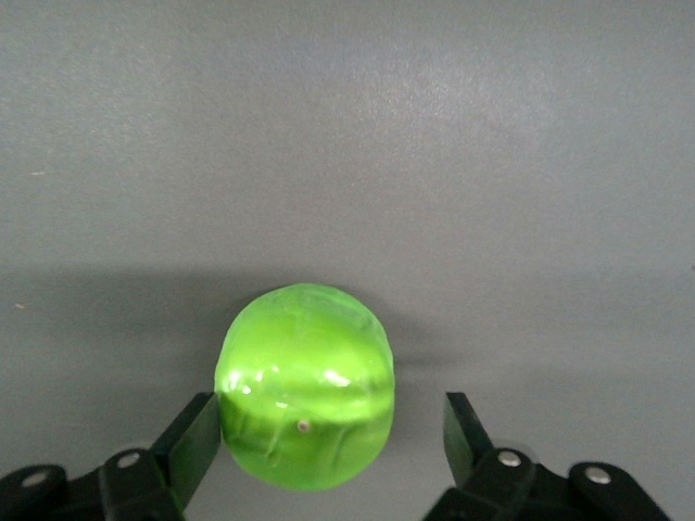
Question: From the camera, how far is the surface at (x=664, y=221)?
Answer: 0.215 metres.

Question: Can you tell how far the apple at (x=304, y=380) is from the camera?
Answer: 0.139 metres.

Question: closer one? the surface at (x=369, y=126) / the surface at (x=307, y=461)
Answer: The surface at (x=307, y=461).

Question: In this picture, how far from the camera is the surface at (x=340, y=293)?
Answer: 0.181 metres.

